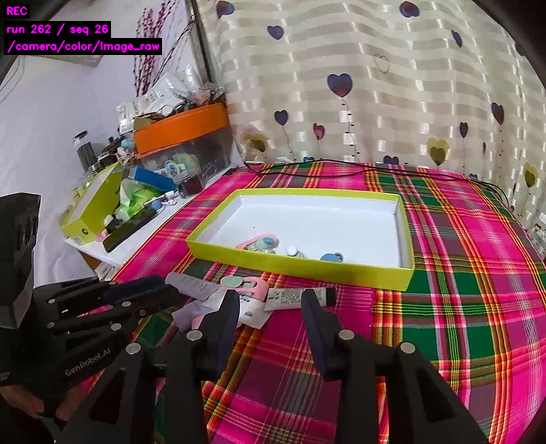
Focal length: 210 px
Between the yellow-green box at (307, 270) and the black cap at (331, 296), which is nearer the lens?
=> black cap
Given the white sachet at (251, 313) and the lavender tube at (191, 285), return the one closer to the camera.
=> white sachet
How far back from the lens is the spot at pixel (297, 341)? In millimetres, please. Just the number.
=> 172
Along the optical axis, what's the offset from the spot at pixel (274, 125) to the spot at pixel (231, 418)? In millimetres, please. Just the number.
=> -400
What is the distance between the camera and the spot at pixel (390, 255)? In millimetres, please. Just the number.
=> 226
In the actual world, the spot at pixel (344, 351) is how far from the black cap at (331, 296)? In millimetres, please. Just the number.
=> 121
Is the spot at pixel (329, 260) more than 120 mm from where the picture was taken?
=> Yes
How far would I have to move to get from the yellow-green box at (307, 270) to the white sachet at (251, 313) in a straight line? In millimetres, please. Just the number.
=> 73
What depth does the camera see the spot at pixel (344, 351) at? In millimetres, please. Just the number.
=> 69
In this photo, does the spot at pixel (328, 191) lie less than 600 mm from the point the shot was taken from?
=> Yes
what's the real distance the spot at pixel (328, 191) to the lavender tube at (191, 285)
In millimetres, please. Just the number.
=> 240
